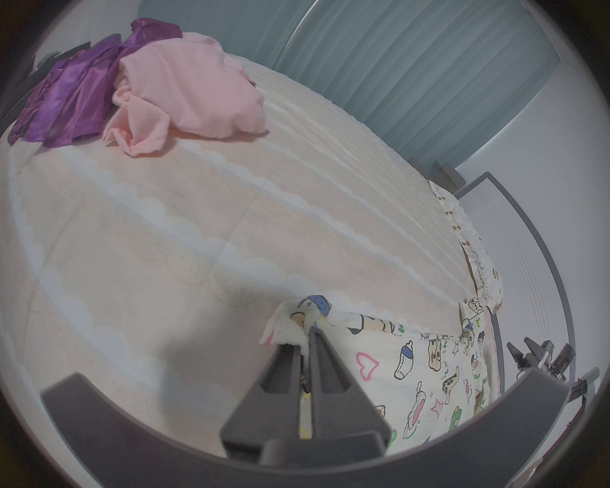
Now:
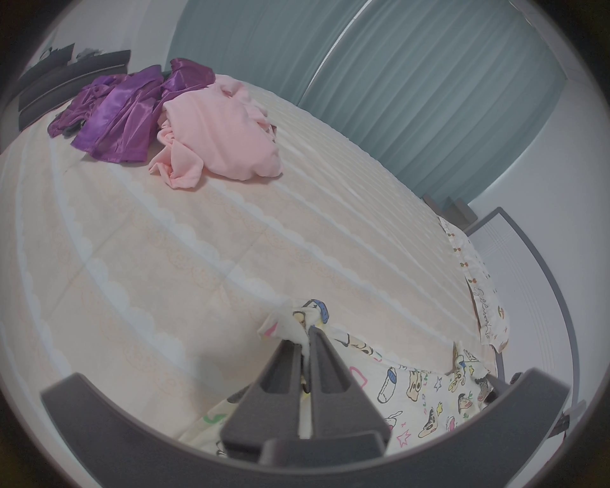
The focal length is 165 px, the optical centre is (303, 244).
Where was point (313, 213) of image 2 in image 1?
[311, 173]
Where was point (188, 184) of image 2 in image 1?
[151, 148]
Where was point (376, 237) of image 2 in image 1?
[379, 199]
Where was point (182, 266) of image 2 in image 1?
[152, 256]
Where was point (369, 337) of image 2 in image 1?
[393, 309]
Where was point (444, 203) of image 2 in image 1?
[431, 167]
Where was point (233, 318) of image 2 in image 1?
[235, 318]
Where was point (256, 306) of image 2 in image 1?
[263, 295]
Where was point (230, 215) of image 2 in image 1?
[210, 179]
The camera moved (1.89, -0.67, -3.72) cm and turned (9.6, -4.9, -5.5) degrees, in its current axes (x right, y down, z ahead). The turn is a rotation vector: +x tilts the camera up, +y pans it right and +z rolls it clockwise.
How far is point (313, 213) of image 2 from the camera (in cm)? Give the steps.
Same point in image 1: (311, 173)
Lens distortion: small
Without the rotation = (311, 173) rotated by (-9.6, 4.9, 5.5) degrees = (330, 205)
Disparity in x = 330 - 313 = 17 px
Pixels from centre = 330 - 303 = 27 px
Depth = (focal length * move right - pixels from centre * move ahead) / disparity = (165 * 1.89 - 27 * (-3.72)) / 17 = (311.85 - (-100.44)) / 17 = 412.29 / 17 = 24.3 cm
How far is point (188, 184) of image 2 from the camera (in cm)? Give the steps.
Same point in image 1: (151, 148)
Lens distortion: too large to triangulate
Depth by eye ≈ 15.1 cm
